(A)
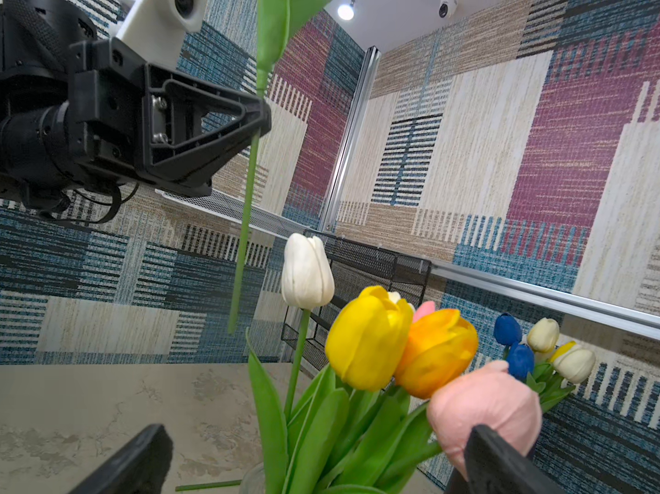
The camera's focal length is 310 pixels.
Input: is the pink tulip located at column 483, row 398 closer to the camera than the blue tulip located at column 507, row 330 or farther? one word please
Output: closer
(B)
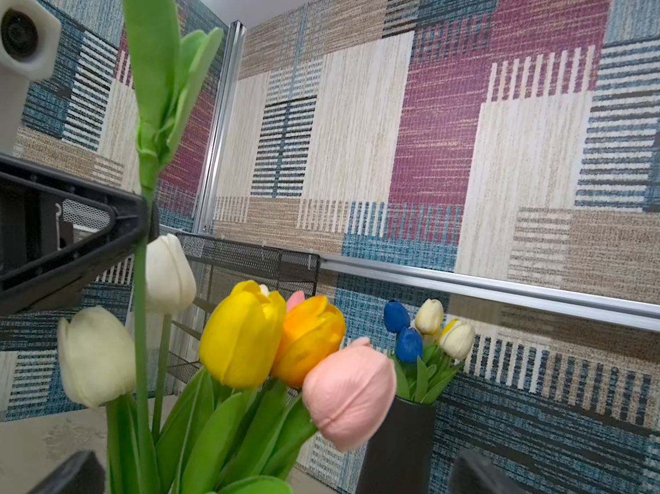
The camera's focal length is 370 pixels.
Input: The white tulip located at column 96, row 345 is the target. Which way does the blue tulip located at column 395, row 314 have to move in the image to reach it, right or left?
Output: left
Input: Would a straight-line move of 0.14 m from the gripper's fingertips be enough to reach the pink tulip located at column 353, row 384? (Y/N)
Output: Y
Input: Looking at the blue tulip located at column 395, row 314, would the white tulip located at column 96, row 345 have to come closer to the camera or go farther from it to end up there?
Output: farther
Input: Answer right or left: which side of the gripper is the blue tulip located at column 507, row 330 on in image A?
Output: right
